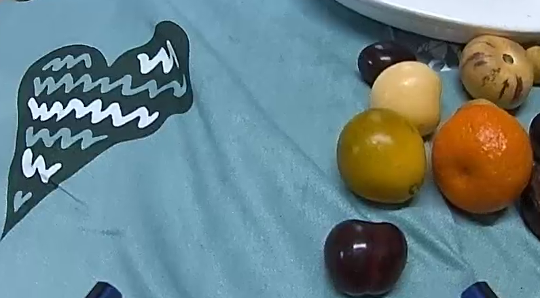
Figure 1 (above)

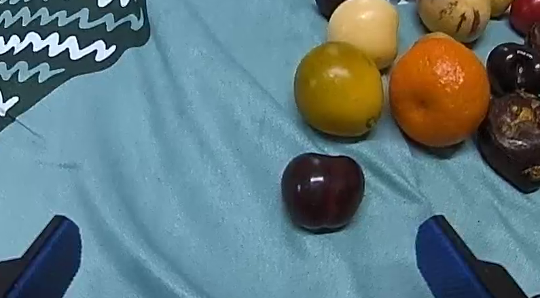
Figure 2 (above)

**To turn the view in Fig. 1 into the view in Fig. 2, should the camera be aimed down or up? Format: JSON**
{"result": "down"}

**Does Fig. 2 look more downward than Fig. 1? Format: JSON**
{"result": "yes"}

